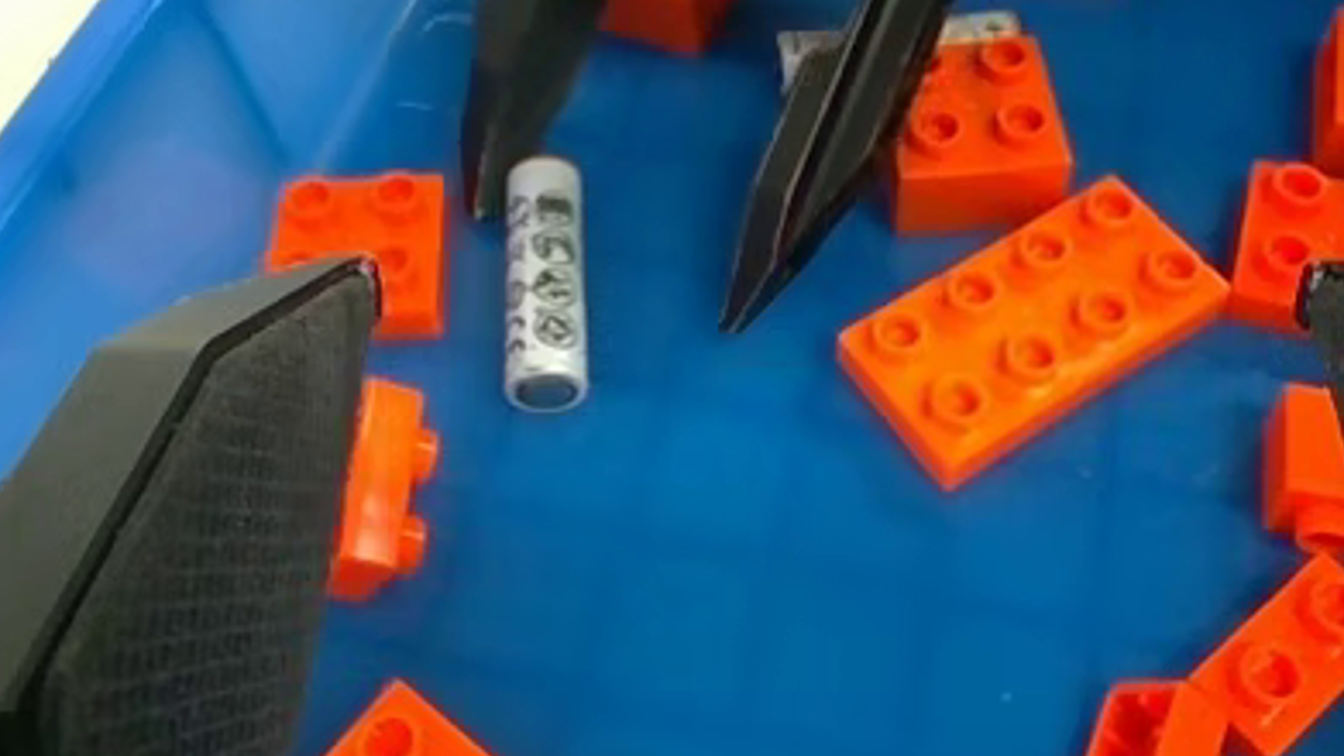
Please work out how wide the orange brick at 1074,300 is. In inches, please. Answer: 1.2 inches
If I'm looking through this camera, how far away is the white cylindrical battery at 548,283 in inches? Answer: 8.9 inches
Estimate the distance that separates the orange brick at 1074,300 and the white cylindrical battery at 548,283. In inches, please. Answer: 3.4 inches
